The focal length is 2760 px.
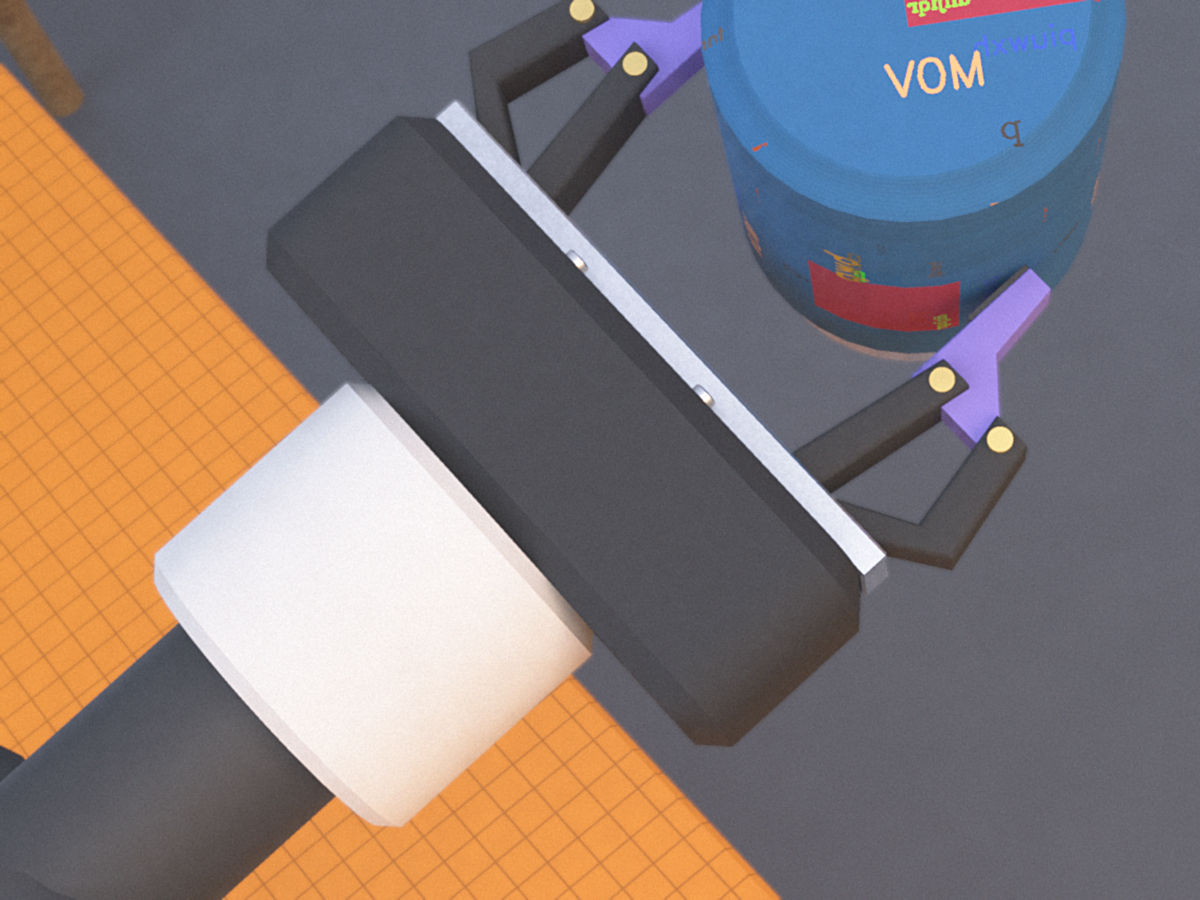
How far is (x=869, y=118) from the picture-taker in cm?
45.3

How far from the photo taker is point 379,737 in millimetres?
477

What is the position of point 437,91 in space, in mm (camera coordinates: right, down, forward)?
(-109, -241, 1849)

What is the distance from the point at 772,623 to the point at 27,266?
0.47 m

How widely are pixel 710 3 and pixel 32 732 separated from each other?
385mm

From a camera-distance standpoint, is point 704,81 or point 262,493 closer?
point 262,493

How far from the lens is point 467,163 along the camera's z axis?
497mm

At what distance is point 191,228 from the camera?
184.0cm

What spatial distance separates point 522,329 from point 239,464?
0.33m

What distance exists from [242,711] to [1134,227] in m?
1.21

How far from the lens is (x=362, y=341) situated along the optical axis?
1.608 ft

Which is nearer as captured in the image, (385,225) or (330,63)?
(385,225)

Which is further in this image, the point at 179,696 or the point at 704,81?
the point at 704,81

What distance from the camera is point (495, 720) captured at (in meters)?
0.49

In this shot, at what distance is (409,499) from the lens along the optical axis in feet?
1.56

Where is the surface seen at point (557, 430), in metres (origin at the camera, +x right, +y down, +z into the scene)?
(-0.007, -0.003, 0.482)

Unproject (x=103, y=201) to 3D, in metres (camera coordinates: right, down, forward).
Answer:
(-0.159, -0.080, 0.885)

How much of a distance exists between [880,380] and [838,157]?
45.89 inches

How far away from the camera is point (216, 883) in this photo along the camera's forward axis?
1.616 feet

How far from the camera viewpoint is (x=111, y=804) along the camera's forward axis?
483 mm

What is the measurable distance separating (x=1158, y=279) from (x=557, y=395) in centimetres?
116.6
